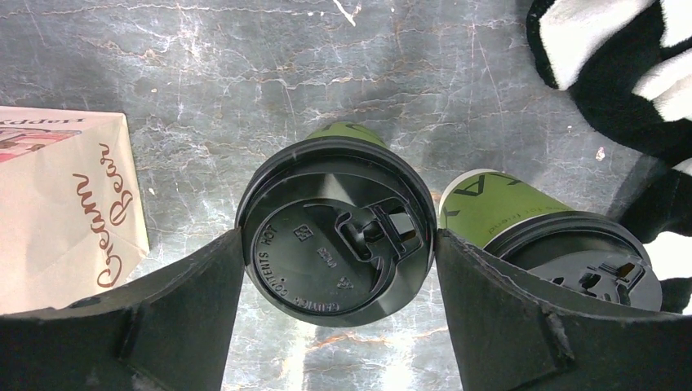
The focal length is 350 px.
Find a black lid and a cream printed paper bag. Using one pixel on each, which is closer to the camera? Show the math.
Black lid: at (337, 221), depth ≈ 13.8 cm
Cream printed paper bag: at (73, 231), depth ≈ 19.1 cm
Depths: 13.8 < 19.1
Answer: black lid
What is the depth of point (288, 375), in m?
0.345
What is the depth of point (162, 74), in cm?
22.8
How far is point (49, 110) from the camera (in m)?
0.235
